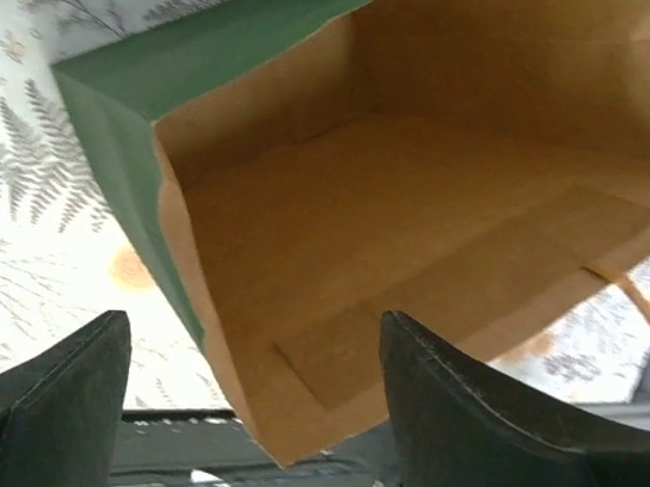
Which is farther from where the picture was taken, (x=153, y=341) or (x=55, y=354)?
(x=153, y=341)

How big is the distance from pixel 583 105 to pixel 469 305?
12.2cm

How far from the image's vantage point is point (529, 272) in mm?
235

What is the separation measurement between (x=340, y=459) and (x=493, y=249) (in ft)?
1.237

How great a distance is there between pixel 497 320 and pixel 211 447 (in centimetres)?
34.8

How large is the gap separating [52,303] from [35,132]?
116mm

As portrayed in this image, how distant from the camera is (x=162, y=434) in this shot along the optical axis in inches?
18.35

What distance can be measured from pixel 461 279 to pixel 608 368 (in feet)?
1.904

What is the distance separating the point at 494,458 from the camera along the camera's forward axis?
0.079 m

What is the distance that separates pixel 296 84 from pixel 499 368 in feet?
1.224

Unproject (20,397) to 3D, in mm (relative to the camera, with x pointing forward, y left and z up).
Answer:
(85, 45, -23)

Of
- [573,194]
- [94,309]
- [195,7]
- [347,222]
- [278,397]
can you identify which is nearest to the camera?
[278,397]

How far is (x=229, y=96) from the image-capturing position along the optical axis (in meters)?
0.402

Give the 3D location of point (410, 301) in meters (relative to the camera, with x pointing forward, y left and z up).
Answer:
(0.237, -0.032, -0.022)

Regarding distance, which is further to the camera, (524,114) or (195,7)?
(195,7)

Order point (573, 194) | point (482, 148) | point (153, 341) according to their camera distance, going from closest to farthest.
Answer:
1. point (573, 194)
2. point (482, 148)
3. point (153, 341)

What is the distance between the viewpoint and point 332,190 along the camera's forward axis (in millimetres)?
345

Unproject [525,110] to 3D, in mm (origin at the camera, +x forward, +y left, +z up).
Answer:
(319, -102, 68)

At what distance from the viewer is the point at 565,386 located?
2.313ft

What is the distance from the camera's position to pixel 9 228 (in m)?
0.365

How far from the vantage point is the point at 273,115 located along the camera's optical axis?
1.386 feet

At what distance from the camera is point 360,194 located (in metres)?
0.329

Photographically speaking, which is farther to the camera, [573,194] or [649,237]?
[573,194]
